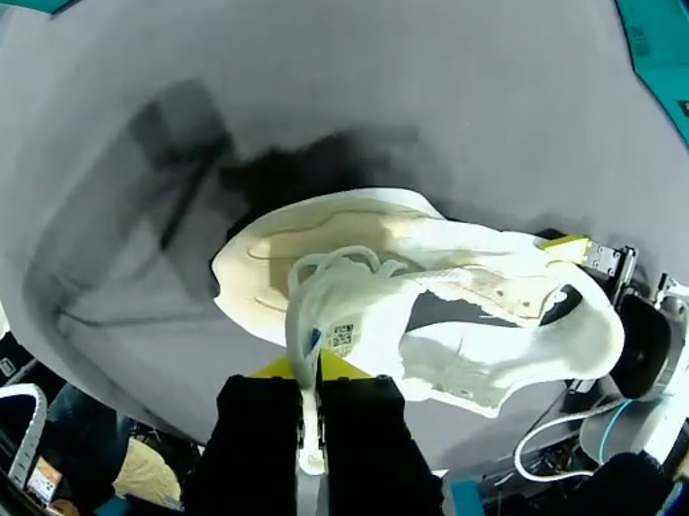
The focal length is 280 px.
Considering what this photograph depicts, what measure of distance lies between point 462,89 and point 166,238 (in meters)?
0.26

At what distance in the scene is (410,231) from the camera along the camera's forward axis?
147 millimetres

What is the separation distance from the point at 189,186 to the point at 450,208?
200 millimetres

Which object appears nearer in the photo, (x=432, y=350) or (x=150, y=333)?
(x=432, y=350)

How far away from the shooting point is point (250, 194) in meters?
0.19

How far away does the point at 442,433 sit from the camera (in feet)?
0.95

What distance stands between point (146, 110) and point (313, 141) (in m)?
0.15

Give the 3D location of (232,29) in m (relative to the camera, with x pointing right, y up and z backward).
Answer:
(-0.081, 0.173, -0.147)

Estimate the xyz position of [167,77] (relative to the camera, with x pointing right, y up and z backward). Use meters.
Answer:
(-0.139, 0.145, -0.157)

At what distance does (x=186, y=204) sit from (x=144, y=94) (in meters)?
0.11

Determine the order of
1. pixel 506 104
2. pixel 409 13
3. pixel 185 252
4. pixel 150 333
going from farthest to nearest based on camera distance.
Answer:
pixel 150 333, pixel 185 252, pixel 506 104, pixel 409 13

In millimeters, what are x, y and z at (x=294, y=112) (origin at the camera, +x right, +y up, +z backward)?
(-34, 101, -173)

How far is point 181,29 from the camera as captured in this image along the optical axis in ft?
0.47

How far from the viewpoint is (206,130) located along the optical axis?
17.5cm

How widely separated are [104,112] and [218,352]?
0.853 ft

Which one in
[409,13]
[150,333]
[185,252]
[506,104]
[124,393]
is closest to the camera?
[409,13]

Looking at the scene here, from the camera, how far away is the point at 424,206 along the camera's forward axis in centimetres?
18.8

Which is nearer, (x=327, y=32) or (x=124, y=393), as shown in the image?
(x=327, y=32)

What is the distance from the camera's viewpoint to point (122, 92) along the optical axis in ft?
0.51

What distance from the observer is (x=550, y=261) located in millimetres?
167

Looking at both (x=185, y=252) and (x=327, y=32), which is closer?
(x=327, y=32)

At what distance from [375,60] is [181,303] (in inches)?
10.10

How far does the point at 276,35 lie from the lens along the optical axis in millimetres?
151
